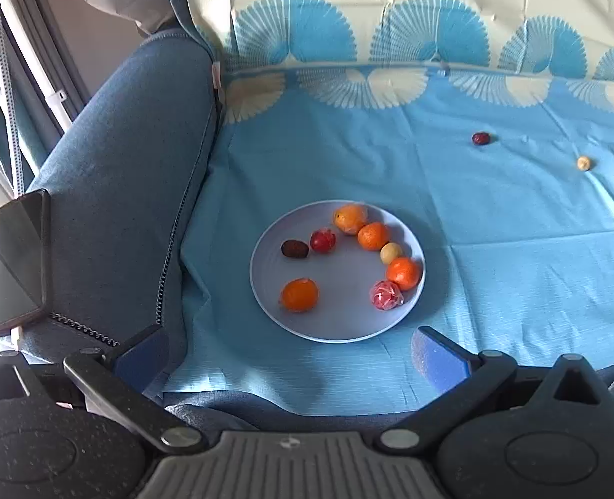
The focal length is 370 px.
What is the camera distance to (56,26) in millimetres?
714

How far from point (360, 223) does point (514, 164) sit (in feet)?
0.97

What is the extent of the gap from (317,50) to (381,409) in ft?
2.11

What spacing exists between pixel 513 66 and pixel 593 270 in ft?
1.72

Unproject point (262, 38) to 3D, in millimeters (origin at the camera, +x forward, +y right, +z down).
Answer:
(641, -84, -412)

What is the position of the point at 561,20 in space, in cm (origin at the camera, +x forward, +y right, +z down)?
(57.2, 58.4, -50.7)

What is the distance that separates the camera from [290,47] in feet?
2.16

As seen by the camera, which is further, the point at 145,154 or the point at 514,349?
the point at 145,154

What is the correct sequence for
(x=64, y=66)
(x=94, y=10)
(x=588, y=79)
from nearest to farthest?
(x=588, y=79) → (x=94, y=10) → (x=64, y=66)

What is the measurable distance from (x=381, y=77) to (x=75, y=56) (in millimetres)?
845

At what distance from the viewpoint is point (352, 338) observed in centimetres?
37.0

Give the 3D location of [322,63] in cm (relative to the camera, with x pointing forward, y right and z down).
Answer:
(68.4, 3.4, -37.3)

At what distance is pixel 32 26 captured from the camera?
0.62 m

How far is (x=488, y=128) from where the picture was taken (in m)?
0.57

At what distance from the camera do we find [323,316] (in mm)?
392

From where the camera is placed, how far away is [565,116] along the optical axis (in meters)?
0.58

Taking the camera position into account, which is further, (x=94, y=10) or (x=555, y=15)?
(x=94, y=10)

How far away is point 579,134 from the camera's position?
546 millimetres

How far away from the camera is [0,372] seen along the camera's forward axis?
7.2 cm

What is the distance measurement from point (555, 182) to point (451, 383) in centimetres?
53.3

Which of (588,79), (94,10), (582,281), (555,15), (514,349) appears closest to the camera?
(514,349)

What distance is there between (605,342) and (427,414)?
42.3 centimetres

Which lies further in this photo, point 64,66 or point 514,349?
point 64,66
